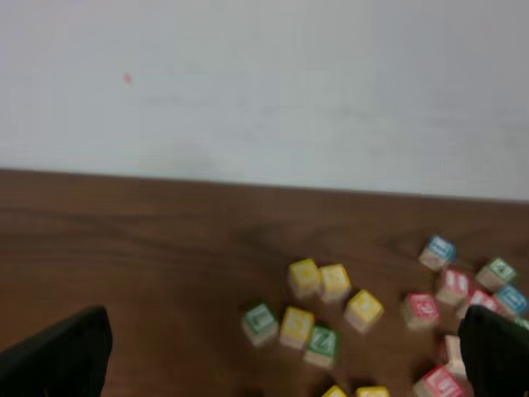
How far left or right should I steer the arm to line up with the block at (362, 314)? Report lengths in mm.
Close to 90 mm right.
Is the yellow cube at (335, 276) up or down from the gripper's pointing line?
Move the gripper down.
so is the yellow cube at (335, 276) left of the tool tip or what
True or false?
False.
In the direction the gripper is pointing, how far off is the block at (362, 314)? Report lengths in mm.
I'd say 235 mm.
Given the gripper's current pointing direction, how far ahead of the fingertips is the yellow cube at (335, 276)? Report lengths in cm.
The yellow cube at (335, 276): 27.9 cm.
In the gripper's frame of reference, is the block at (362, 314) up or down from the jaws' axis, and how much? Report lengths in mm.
It's 224 mm down in the gripper's frame.
